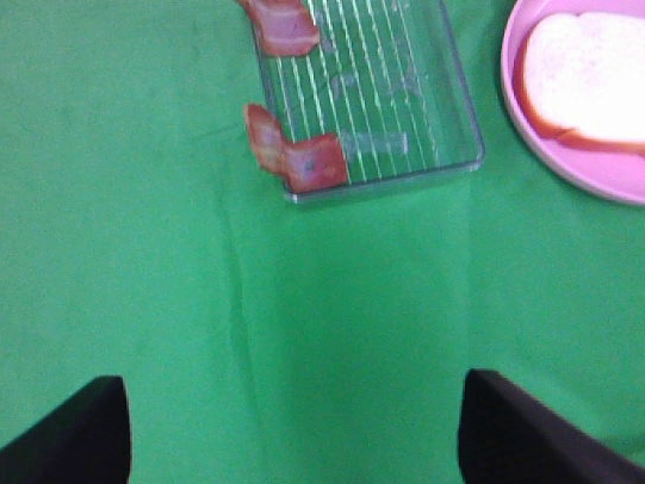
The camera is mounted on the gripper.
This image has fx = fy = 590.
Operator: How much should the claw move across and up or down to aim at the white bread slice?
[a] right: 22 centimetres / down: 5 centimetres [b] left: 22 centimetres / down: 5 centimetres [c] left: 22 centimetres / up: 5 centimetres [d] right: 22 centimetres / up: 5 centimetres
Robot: [d] right: 22 centimetres / up: 5 centimetres
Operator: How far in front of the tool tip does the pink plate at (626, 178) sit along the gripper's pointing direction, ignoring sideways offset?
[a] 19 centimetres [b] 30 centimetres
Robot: [b] 30 centimetres
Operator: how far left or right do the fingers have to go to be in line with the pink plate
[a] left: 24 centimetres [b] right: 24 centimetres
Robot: [b] right: 24 centimetres
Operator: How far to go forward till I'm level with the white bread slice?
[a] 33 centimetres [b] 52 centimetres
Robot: [a] 33 centimetres
